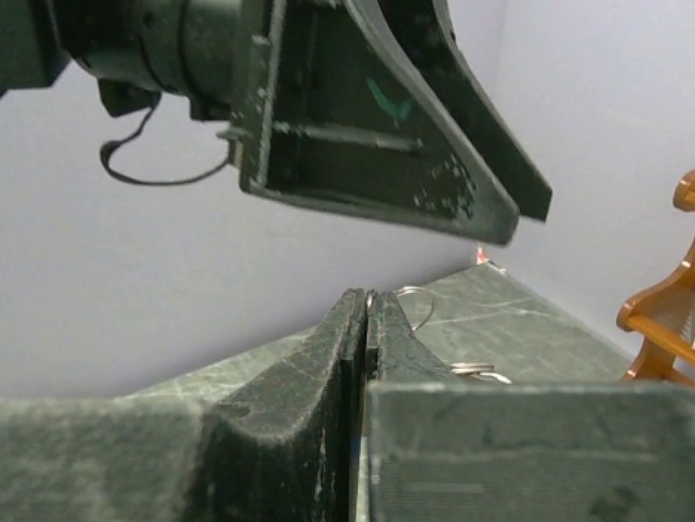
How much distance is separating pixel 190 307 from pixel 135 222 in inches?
5.54

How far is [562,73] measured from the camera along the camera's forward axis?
2.516 ft

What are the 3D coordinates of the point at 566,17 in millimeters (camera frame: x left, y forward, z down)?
(-289, 734, -322)

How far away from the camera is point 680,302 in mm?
633

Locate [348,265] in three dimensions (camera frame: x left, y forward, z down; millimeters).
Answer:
(-2, 877, 6)

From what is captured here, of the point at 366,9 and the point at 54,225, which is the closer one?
the point at 366,9

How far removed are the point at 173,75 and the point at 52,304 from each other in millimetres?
524

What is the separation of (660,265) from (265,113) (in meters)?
0.69

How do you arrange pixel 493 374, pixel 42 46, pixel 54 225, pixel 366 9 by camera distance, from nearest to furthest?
pixel 366 9, pixel 42 46, pixel 54 225, pixel 493 374

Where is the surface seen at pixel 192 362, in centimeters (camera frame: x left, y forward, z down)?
(20.7, 80.8, 13.5)

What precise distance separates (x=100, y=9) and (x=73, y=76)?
1.261 ft

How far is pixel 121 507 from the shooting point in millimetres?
34

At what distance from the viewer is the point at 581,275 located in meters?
0.84

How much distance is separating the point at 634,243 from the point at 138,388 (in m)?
0.68

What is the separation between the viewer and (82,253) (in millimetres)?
664

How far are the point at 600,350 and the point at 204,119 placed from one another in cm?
71.0

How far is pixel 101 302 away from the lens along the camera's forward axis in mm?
702

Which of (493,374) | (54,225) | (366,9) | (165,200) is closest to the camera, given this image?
(366,9)

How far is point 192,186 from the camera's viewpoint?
0.69 meters

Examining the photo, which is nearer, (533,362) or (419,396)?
(419,396)

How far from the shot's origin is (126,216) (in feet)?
2.19

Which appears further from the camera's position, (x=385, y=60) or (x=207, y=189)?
(x=207, y=189)

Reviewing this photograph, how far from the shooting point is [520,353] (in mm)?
792
